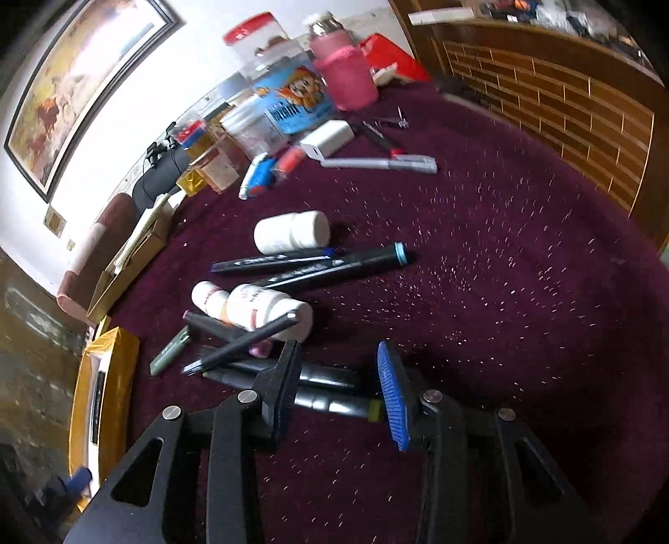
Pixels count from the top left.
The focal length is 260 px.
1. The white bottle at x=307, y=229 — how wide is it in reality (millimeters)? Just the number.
31
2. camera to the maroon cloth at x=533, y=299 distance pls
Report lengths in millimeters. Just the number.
117
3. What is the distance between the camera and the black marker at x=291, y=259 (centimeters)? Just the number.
20.0
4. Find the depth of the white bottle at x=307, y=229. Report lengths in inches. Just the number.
7.6
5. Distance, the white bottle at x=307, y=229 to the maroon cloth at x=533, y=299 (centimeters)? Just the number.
16.3
